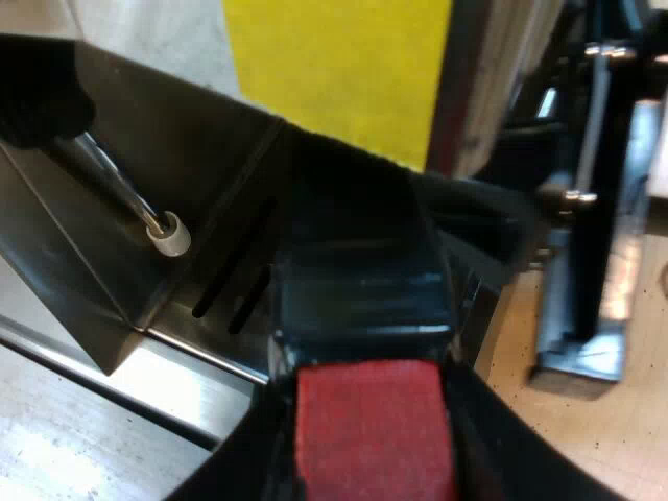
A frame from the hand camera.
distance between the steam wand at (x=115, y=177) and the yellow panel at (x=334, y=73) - 0.138 meters
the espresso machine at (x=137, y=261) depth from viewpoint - 0.234 meters
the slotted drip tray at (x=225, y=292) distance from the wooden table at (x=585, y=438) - 0.172 meters
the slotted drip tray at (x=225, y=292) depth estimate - 0.256 meters
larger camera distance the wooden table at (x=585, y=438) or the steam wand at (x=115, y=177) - the wooden table
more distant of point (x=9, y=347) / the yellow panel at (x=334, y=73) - point (x=9, y=347)
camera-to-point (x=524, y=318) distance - 0.315 meters
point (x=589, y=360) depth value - 0.146 meters
